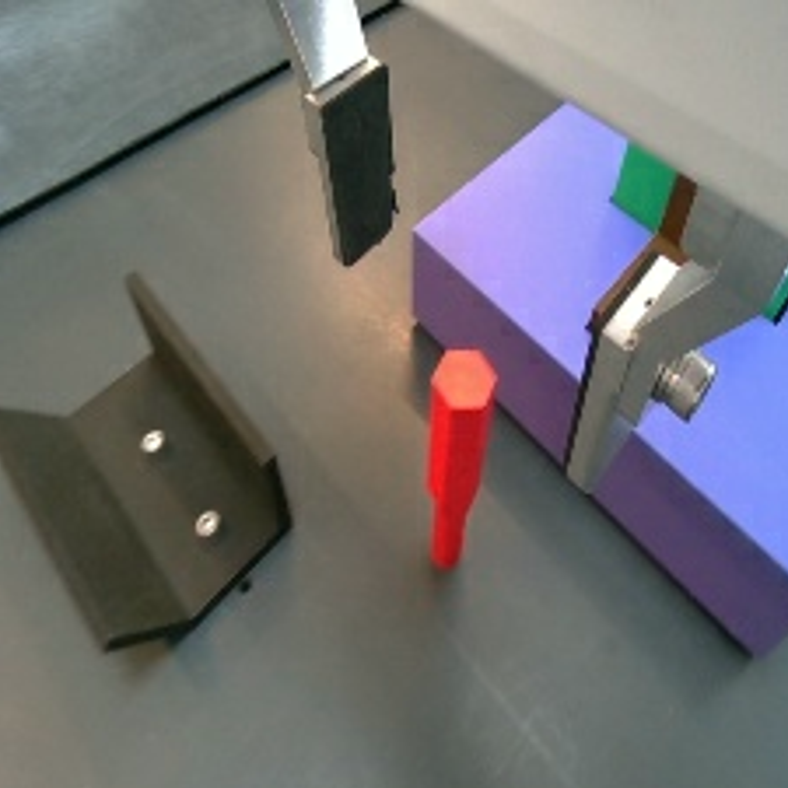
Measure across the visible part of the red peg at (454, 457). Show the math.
True size: about 1.9 cm
Opposite edges: (432, 457), (481, 459)
Size in pixels = sqrt((481 - 432)^2 + (459 - 457)^2) = 49 px
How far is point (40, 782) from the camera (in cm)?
21.8
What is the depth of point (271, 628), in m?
0.250
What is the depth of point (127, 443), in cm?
28.2
